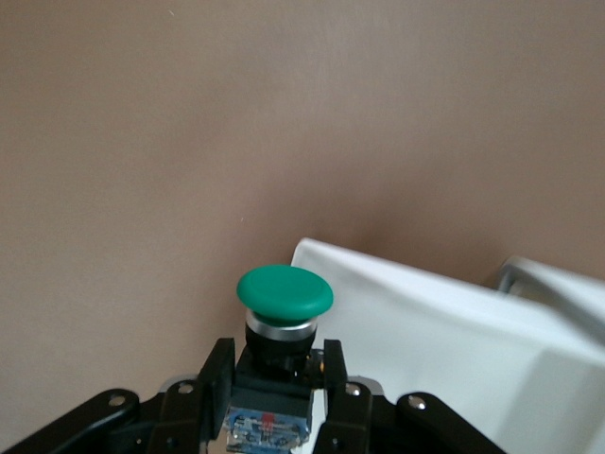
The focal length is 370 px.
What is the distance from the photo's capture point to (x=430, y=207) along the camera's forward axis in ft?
0.982

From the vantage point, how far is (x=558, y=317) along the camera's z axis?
247 millimetres

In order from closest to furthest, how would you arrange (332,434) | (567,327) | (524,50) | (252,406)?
(332,434) < (252,406) < (567,327) < (524,50)

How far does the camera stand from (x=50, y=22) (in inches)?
10.98

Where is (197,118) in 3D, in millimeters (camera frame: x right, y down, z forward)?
(-86, -88, 291)

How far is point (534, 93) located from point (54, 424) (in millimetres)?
338

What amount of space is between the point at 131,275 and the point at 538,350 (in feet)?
1.071

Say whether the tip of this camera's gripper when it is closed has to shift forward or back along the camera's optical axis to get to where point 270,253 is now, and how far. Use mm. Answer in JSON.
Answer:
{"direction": "forward", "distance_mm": 152}

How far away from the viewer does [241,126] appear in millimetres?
291

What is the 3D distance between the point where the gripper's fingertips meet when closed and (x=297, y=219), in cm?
15.9

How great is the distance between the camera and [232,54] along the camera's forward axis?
278 millimetres

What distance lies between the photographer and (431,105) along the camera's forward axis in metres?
0.280

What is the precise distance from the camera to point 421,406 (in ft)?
0.346

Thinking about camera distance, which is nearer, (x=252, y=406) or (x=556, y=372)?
(x=252, y=406)

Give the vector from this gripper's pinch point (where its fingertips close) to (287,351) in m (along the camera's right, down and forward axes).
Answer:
(0.004, -0.012, -0.021)

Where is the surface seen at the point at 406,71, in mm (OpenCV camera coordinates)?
(77, -119, 275)

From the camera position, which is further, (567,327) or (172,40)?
(172,40)

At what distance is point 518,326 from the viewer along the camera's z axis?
0.235m

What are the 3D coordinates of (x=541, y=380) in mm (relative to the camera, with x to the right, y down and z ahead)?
(166, 107, 254)

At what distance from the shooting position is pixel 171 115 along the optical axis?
0.292 metres

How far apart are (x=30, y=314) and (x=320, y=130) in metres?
0.319

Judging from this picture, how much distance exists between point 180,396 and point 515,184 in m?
0.288

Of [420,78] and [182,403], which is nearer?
[182,403]

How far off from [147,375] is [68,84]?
0.876ft

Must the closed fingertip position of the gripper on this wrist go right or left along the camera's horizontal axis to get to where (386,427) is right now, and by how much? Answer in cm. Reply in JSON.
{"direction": "right", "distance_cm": 3.4}

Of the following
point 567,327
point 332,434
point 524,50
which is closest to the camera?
point 332,434

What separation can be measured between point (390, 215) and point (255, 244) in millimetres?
117
